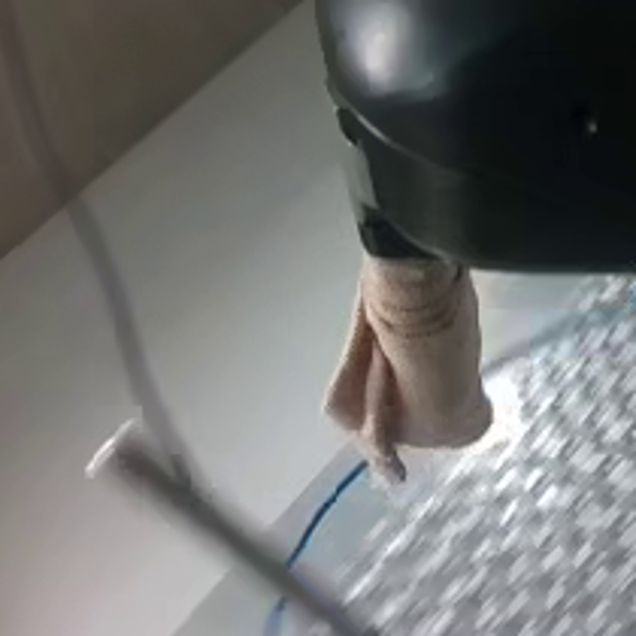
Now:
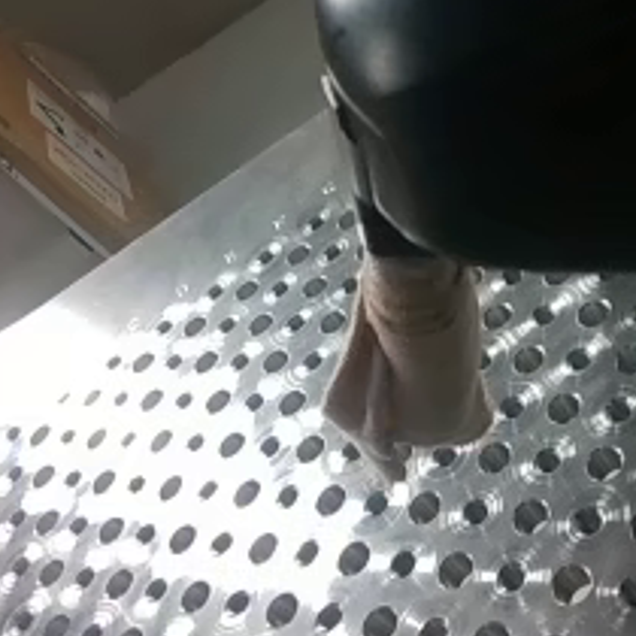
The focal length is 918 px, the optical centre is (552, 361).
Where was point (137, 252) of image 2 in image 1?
out of view
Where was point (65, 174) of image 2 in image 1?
out of view
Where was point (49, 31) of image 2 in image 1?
out of view
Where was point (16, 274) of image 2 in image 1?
out of view
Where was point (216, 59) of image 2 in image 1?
out of view
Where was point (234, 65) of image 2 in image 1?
out of view
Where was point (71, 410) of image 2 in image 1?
out of view
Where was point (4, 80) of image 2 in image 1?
out of view
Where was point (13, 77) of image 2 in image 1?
out of view
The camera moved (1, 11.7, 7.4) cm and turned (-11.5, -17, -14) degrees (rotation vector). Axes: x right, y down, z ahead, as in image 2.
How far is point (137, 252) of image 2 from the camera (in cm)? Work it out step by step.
In image 1: out of view, so can't triangulate
Depth ≈ 33.7 cm
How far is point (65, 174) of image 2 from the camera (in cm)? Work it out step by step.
In image 1: out of view, so can't triangulate
Depth ≈ 139.0 cm
